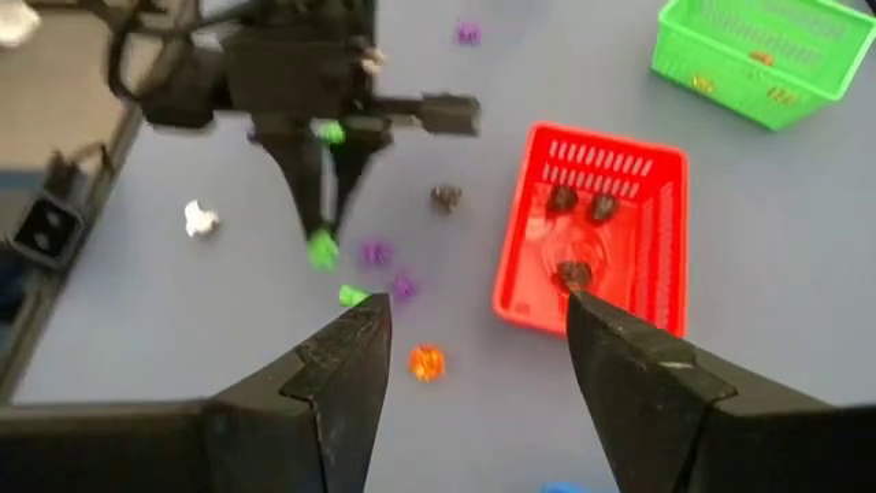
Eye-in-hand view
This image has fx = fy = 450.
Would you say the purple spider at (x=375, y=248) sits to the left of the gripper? Yes
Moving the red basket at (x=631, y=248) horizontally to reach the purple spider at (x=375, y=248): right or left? Left
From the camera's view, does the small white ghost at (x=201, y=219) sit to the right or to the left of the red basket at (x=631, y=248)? Left
